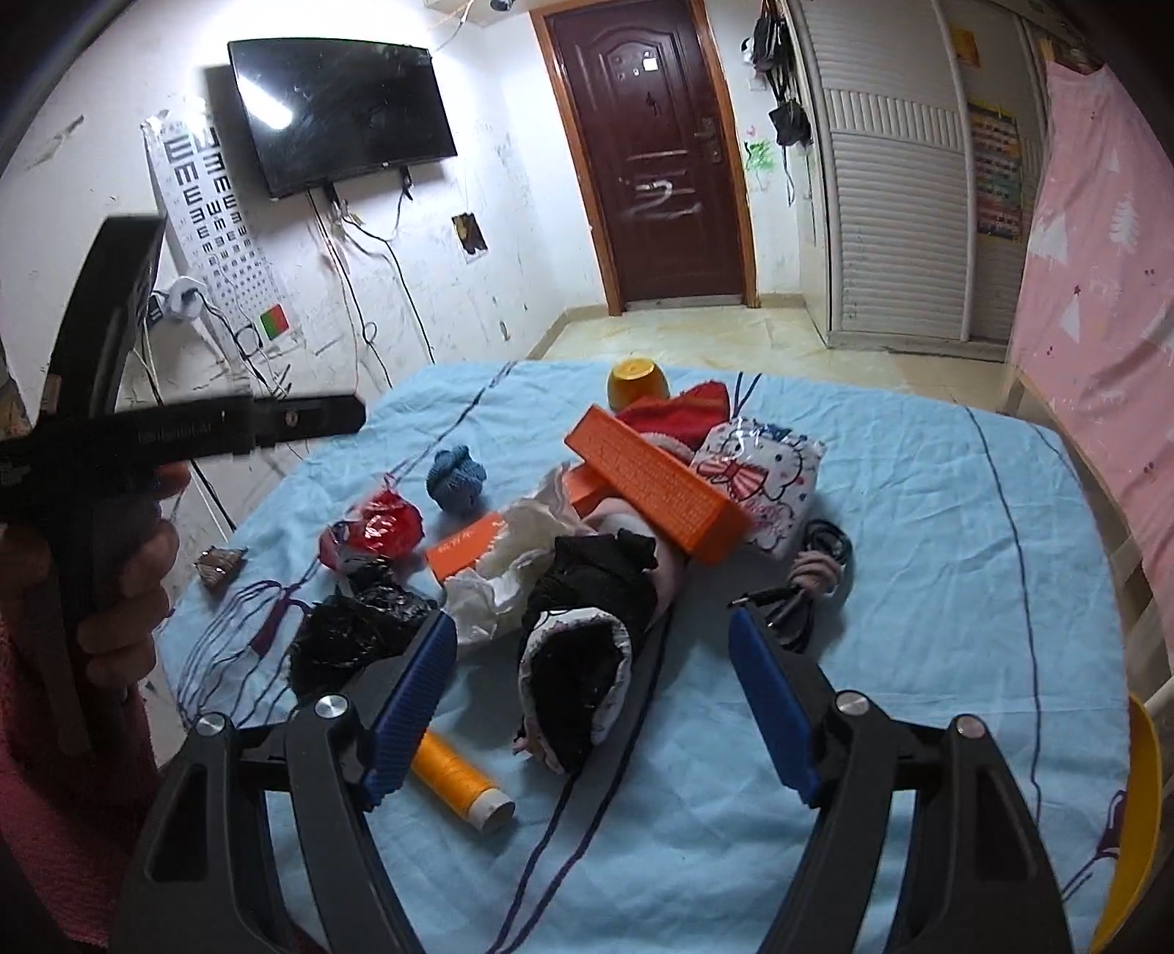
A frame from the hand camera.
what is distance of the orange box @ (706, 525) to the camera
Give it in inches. approximately 6.0 inches
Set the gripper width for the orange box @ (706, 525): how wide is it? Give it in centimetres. approximately 2.4 centimetres
